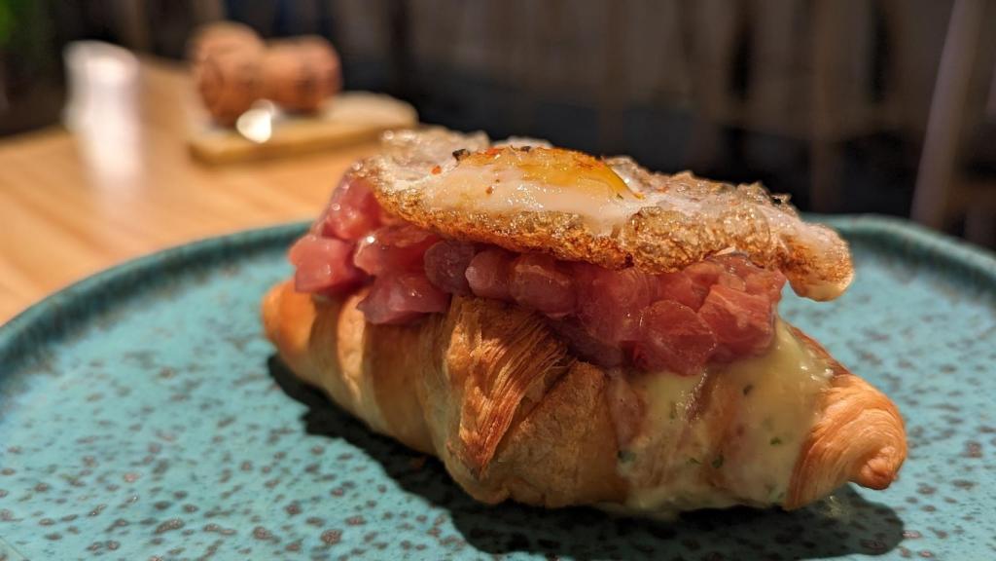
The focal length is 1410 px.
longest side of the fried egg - 11.7 cm.
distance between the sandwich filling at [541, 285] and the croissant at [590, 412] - 3.2 cm.
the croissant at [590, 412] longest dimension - 15.0 cm.
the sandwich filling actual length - 11.6 cm.
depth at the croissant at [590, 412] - 33.5 cm.
